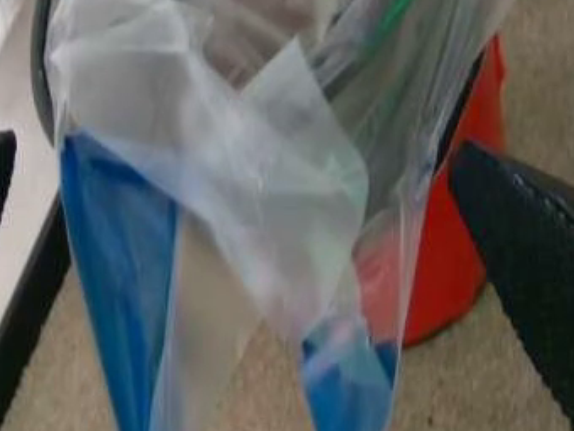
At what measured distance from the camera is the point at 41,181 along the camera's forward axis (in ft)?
1.779

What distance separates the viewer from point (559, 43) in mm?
437

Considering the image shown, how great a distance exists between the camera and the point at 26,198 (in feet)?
1.748

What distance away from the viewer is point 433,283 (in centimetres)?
37.4

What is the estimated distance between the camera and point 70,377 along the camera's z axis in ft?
1.783

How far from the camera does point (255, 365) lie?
47.4 cm

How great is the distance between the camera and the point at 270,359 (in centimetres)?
47.0

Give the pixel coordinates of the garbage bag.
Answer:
[130, 301]

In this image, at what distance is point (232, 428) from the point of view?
466 millimetres
